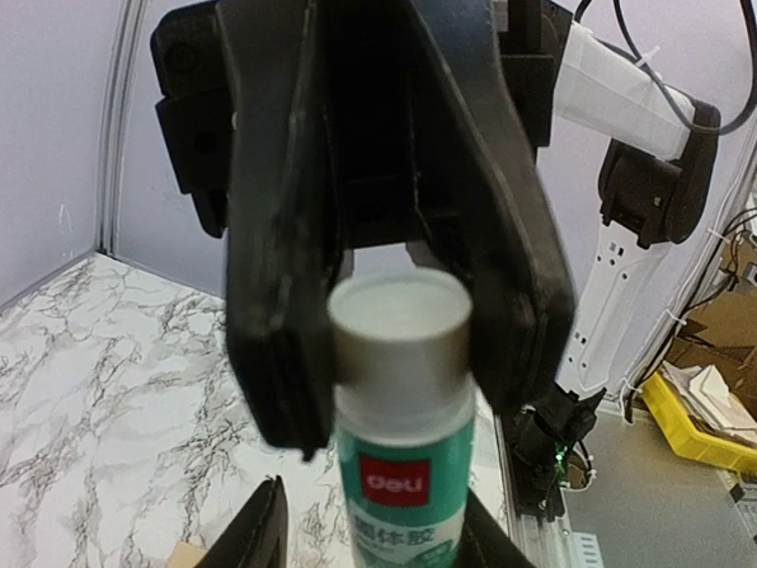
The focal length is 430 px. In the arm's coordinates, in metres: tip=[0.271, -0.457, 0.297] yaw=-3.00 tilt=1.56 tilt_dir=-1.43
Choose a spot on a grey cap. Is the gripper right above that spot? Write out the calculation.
Grey cap: pixel (400, 323)
Spot straight below the gripper: below the image
Offset right in the image ≈ -0.013 m
Offset up in the image ≈ -0.023 m (measured in the arm's xy plane; from this camera angle, the point appears above the landing spot)
Image right, in the arm's axes = (cos(yaw), sin(yaw)) = (cos(-3.00), sin(-3.00)) = (-0.990, -0.141)
Image up, in the arm's axes = (-sin(yaw), cos(yaw)) = (0.141, -0.990)
Move = offset right · image right + offset up · image up = -0.013 · (-0.990, -0.141) + (-0.023) · (0.141, -0.990) = (0.010, 0.025) m
Target = tip + move = (0.271, -0.457) + (0.010, 0.025) = (0.281, -0.432) m
Length of the move = √(0.010² + 0.025²) = 0.027 m
Lined up (within 0.02 m)? 0.027 ≥ 0.02, so no
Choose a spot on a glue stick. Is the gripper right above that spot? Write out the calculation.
Glue stick: pixel (400, 497)
Spot straight below the gripper: below the image
Offset right in the image ≈ -0.006 m
Offset up in the image ≈ -0.027 m (measured in the arm's xy plane; from this camera angle, the point appears above the landing spot)
Image right, in the arm's axes = (cos(yaw), sin(yaw)) = (cos(-3.00), sin(-3.00)) = (-0.990, -0.141)
Image up, in the arm's axes = (-sin(yaw), cos(yaw)) = (0.141, -0.990)
Move = offset right · image right + offset up · image up = -0.006 · (-0.990, -0.141) + (-0.027) · (0.141, -0.990) = (0.002, 0.028) m
Target = tip + move = (0.271, -0.457) + (0.002, 0.028) = (0.273, -0.429) m
Length of the move = √(0.002² + 0.028²) = 0.028 m
Lined up (within 0.02 m)? 0.028 ≥ 0.02, so no
